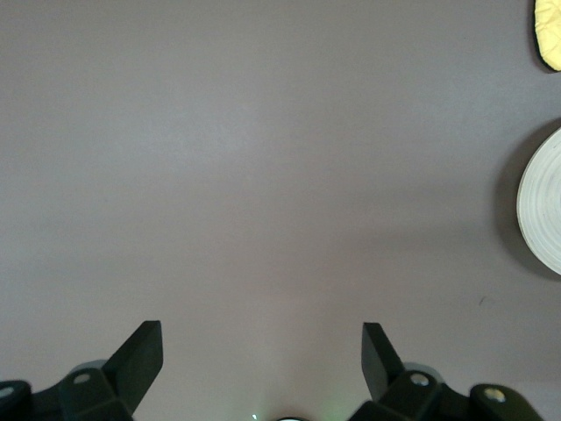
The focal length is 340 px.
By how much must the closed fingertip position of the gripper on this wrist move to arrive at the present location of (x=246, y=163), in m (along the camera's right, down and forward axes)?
(-0.057, -0.156, 0.466)

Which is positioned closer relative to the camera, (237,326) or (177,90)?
(177,90)

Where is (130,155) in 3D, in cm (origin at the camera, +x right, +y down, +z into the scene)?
(-29.3, -11.2, 64.7)

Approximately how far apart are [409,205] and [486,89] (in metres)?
0.234

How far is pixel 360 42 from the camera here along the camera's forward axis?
0.580 metres

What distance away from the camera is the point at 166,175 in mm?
647

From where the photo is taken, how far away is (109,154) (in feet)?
2.132

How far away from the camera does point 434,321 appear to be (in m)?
0.653

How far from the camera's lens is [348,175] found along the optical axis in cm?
61.9

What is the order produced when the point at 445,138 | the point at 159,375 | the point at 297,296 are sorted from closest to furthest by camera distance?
the point at 445,138
the point at 297,296
the point at 159,375

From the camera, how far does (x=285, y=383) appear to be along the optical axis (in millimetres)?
703

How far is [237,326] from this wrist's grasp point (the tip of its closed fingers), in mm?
557

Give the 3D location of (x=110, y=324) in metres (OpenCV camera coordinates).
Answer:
(-0.364, 0.234, 0.713)

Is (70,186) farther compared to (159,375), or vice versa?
(159,375)

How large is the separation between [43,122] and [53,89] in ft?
0.221

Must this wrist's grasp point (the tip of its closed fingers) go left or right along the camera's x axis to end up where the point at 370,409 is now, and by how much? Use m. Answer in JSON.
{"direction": "right", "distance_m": 0.032}

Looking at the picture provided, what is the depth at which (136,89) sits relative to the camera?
0.625 metres

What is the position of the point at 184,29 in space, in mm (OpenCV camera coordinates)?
(-176, -329, 599)

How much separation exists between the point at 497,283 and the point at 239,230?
49.5 cm

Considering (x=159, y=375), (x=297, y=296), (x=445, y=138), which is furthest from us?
(x=159, y=375)

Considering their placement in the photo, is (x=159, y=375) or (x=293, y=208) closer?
(x=293, y=208)

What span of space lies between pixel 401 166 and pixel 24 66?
0.725 meters

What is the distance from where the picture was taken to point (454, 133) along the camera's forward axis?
1.944 feet

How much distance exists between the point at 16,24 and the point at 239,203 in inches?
20.62

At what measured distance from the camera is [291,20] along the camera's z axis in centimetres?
58.2

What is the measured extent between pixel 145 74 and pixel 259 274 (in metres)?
0.430

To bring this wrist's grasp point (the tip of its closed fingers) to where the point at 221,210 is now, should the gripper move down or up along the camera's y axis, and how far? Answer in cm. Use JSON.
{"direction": "up", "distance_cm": 6.9}
